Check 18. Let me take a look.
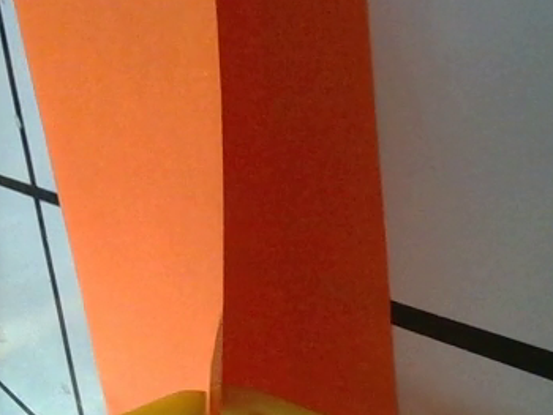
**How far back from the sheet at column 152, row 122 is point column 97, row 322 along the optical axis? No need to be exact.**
5 centimeters

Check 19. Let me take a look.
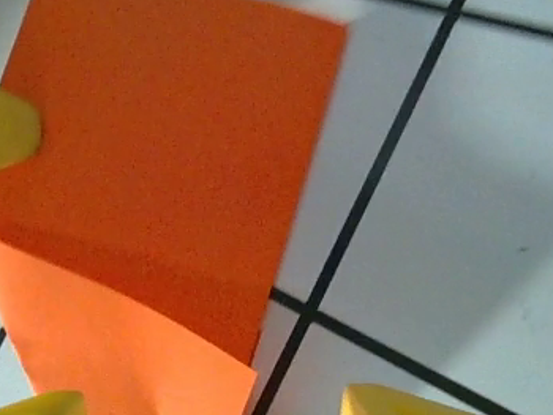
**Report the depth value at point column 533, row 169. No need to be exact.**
18 centimeters

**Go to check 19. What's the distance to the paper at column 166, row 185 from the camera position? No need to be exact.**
19 centimeters

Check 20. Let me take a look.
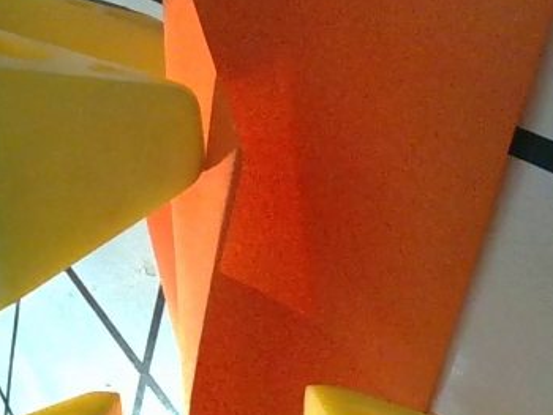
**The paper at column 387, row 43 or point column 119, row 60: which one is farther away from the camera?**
point column 119, row 60

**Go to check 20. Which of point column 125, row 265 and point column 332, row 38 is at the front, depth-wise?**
point column 332, row 38

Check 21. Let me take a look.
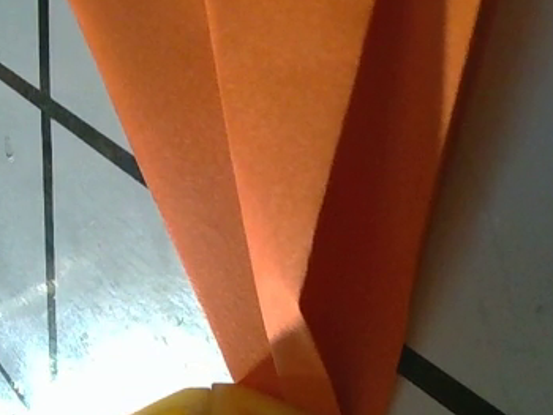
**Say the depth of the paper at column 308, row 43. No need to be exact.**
6 centimeters

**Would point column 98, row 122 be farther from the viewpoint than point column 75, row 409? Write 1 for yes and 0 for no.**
0

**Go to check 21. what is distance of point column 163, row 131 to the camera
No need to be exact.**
9 centimeters

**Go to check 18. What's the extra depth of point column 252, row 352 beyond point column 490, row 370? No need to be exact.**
3 centimeters

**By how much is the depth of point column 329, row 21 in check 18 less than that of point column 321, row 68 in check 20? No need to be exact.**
3 centimeters

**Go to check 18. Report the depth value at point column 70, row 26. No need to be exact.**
13 centimeters

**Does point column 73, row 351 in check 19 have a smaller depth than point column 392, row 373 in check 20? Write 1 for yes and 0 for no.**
0

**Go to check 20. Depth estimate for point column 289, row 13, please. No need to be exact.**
12 centimeters

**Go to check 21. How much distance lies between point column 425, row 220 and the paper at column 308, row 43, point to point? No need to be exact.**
2 centimeters

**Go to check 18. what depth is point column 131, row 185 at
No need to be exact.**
13 centimeters

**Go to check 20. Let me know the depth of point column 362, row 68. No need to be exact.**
11 centimeters

